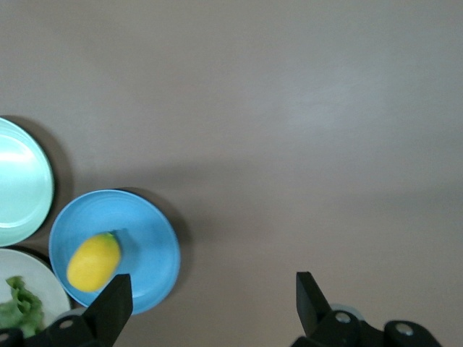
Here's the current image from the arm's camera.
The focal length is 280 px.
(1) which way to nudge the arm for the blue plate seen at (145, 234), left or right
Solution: Left.
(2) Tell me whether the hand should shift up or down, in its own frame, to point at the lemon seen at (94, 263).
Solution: In gripper coordinates, pointing straight at the lemon seen at (94, 263) requires the gripper to move down.
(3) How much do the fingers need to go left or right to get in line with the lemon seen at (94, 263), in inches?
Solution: About 7.0 in left.
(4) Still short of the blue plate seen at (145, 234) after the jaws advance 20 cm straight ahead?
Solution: yes
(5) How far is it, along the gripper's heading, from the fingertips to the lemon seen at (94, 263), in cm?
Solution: 21.1 cm forward.
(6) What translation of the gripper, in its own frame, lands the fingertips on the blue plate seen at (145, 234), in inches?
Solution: Move the gripper 4.7 in left, 2.4 in down and 10.1 in forward.
